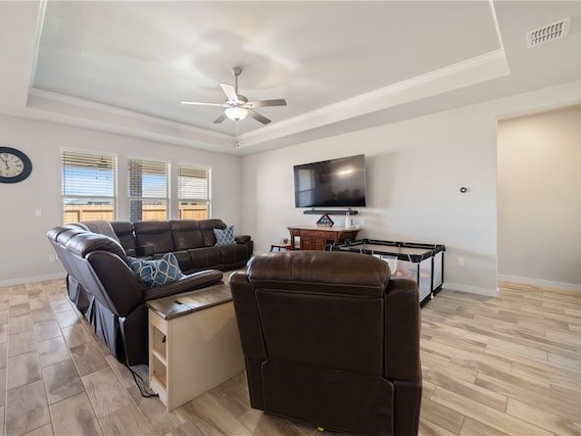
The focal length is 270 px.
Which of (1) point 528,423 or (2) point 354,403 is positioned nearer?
(2) point 354,403

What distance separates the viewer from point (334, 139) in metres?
5.28

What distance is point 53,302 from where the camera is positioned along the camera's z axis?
326cm

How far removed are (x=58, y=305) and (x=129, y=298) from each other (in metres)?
2.32

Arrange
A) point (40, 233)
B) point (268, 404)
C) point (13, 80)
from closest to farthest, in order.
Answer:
point (268, 404) → point (13, 80) → point (40, 233)

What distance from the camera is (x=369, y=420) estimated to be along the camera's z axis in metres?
1.25

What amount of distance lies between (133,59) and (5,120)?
8.81 feet

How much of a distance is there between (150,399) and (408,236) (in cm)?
400

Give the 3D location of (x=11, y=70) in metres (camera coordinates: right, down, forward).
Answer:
(-2.93, -1.54, 2.70)

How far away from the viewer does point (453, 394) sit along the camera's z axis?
175 cm

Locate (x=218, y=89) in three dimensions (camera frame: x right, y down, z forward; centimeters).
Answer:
(-105, -184, 378)

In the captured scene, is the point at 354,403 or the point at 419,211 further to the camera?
the point at 419,211

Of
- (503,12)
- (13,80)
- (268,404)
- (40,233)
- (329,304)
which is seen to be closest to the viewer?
(329,304)

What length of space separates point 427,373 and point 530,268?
358 cm

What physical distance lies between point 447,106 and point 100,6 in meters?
4.19

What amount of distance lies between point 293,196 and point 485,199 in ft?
11.5

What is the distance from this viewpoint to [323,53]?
9.74 feet

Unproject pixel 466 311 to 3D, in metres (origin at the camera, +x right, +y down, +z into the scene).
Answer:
(2.01, 1.08, 3.12)

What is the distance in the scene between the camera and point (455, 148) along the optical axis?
3.94 metres

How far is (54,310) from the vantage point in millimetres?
2999

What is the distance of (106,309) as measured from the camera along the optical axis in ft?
6.62

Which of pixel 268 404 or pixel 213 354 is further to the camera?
pixel 213 354

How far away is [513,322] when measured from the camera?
2840mm
